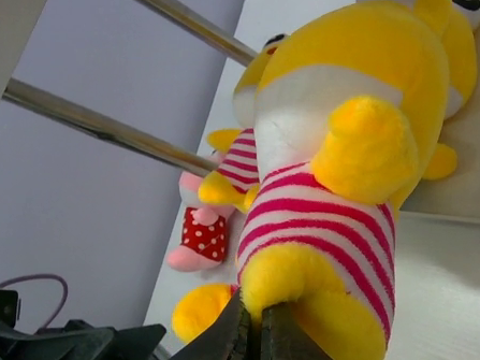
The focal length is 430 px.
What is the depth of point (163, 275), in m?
0.812
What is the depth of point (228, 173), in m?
0.421
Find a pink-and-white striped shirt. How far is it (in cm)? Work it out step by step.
Pixel: (293, 210)
Opposite edges: (248, 213), (393, 270)
Size in pixels = sqrt((393 - 248)**2 + (270 - 213)**2) = 156 px
True size ~ 5.9 cm
Depth = focal length * true size / size in pixels = 430 * 5.9 / 156 = 16.3 cm
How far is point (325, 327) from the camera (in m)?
0.130
